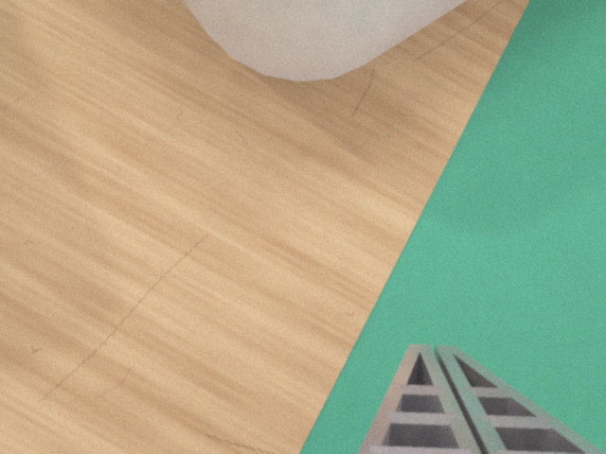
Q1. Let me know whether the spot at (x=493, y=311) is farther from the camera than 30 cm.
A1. No.

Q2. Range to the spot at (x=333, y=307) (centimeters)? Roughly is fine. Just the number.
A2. 15

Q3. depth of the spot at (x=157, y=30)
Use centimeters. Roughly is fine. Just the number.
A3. 16

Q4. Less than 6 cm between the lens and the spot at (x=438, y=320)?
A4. No.

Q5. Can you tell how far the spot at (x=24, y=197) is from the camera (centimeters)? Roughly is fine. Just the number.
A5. 15

